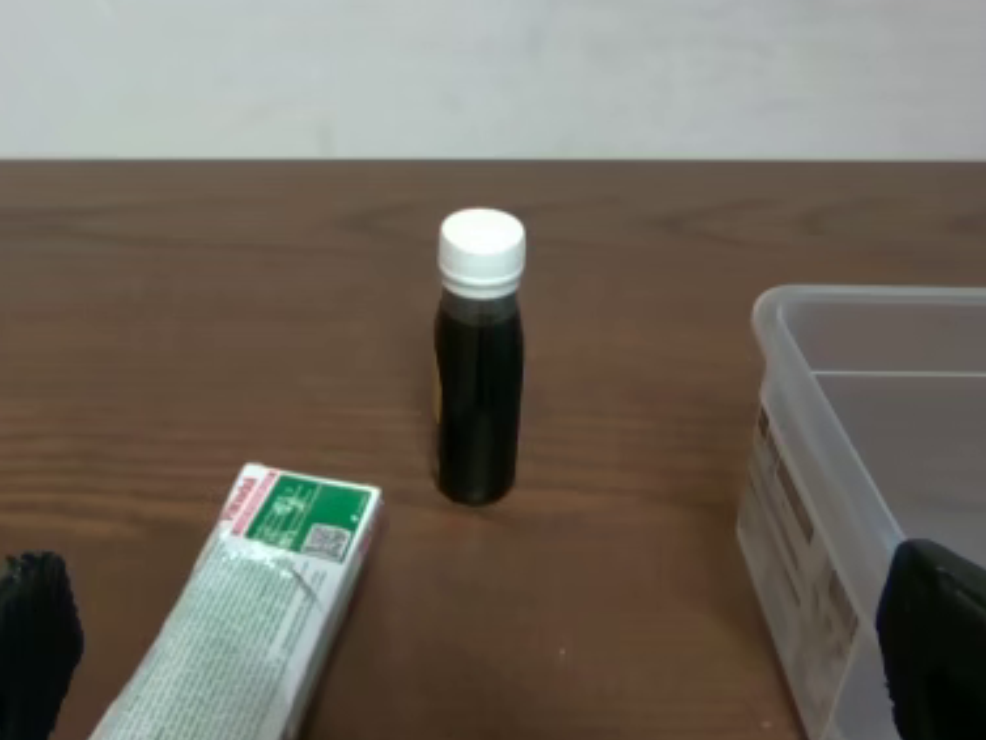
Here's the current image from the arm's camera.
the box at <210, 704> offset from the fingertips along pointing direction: 86 mm
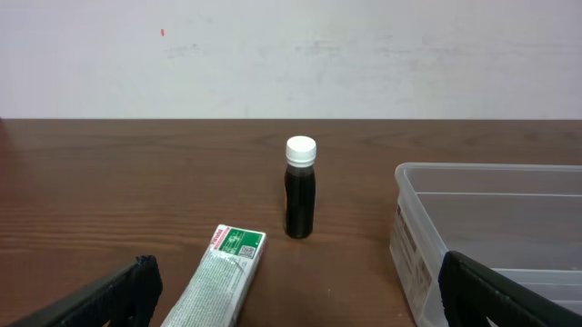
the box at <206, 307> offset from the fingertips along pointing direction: 87 mm
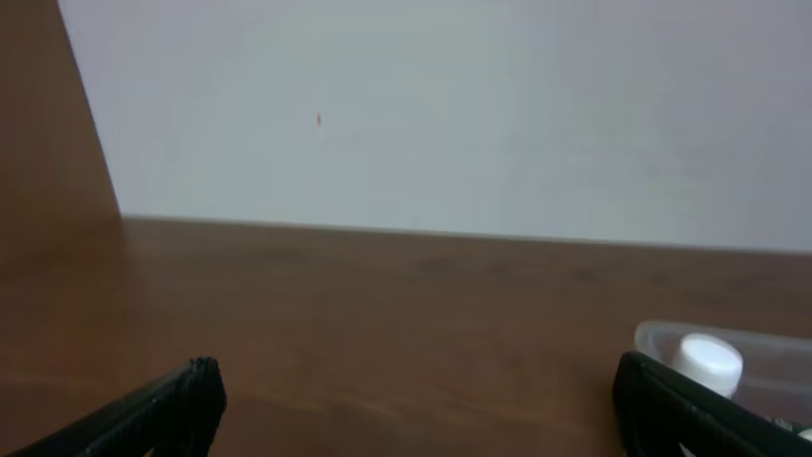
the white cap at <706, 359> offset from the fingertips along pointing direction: 104 mm
